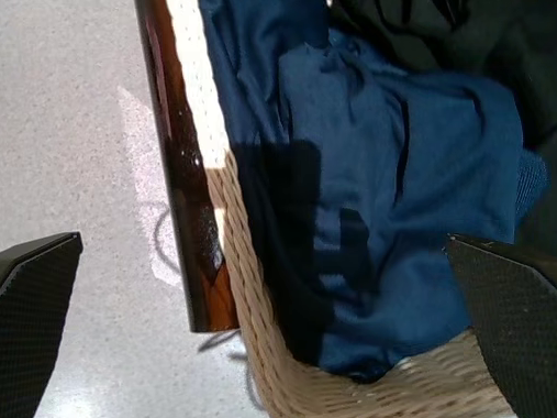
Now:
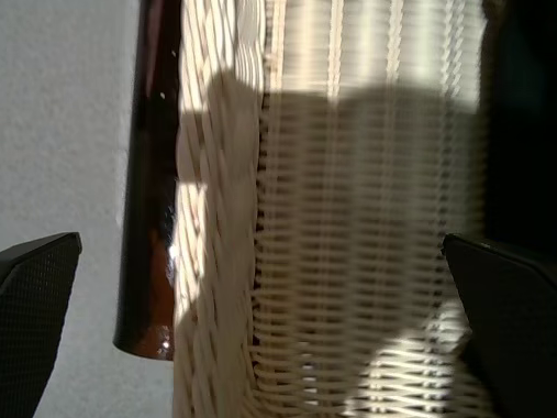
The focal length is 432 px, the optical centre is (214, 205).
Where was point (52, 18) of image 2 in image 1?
[63, 124]
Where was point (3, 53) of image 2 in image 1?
[30, 161]
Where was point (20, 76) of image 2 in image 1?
[48, 175]
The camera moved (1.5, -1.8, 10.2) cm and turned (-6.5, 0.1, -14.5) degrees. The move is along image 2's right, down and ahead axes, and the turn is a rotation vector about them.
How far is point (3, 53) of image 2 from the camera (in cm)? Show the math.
Match in image 1: (30, 161)
Lens distortion: small
With the camera's turn undone = (30, 161) rotated by (6.5, -0.1, 14.5) degrees = (48, 65)
Disparity in x = 48 - 3 = 45 px
Pixels from centre = 48 - 214 = -166 px
Depth = (focal length * move right - pixels from centre * move ahead) / disparity = (432 * 1.5 - (-166) * 10.2) / 45 = (648 - (-1693.2)) / 45 = 2341.2 / 45 = 52.0 cm
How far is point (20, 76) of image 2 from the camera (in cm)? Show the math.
Match in image 1: (48, 175)
Lens distortion: small
With the camera's turn undone = (48, 175) rotated by (6.5, -0.1, 14.5) degrees = (63, 84)
Disparity in x = 63 - 20 = 43 px
Pixels from centre = 63 - 214 = -151 px
Depth = (focal length * move right - pixels from centre * move ahead) / disparity = (432 * 1.5 - (-151) * 10.2) / 43 = (648 - (-1540.2)) / 43 = 2188.2 / 43 = 50.9 cm
